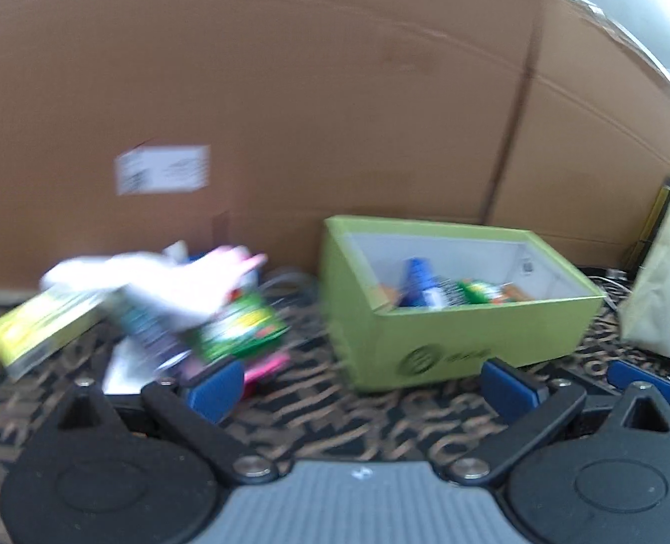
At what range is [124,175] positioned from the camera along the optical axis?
304 millimetres

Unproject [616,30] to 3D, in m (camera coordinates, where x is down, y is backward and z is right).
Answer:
(-0.385, -0.360, 0.433)

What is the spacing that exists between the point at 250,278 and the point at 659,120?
799mm

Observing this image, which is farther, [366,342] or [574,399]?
[366,342]

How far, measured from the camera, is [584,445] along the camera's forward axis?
0.186 feet

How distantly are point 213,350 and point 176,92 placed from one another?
0.22m

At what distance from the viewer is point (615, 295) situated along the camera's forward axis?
22.55 inches

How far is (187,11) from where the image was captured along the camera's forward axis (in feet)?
0.80

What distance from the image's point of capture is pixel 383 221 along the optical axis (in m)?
0.40

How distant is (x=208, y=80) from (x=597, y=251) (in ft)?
2.38

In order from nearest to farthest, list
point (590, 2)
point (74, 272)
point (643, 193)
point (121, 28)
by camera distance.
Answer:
point (74, 272), point (121, 28), point (590, 2), point (643, 193)

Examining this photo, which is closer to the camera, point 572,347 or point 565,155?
point 572,347

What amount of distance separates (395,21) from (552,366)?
1.341 ft

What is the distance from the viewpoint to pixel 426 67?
339 mm

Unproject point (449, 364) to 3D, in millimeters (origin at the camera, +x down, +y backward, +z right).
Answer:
(82, -311, 100)

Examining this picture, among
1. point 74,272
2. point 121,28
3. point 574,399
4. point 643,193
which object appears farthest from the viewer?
point 643,193

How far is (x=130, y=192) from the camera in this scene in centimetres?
31.4

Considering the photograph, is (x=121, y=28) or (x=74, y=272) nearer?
(x=74, y=272)

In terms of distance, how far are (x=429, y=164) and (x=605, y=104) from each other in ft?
1.13

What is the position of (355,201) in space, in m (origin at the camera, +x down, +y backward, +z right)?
(-0.077, -0.399, 0.022)

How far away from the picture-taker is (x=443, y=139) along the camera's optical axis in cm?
39.2

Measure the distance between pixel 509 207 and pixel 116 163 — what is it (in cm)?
48.5

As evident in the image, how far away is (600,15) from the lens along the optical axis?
0.34m
